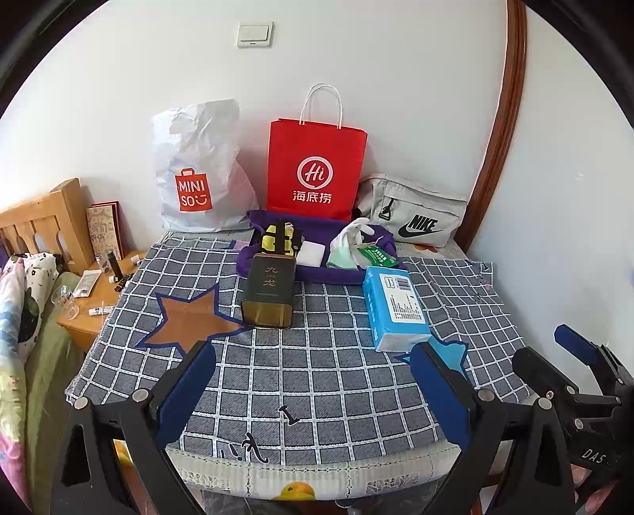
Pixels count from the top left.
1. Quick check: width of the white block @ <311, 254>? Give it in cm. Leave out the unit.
5.1
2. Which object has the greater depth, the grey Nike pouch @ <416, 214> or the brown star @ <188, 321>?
grey Nike pouch
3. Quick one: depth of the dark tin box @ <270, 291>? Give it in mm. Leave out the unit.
367
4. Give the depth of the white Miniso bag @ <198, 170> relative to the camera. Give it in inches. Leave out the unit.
17.1
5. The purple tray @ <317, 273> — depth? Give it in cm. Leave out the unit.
47.2
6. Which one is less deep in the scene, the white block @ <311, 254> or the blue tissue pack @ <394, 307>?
blue tissue pack
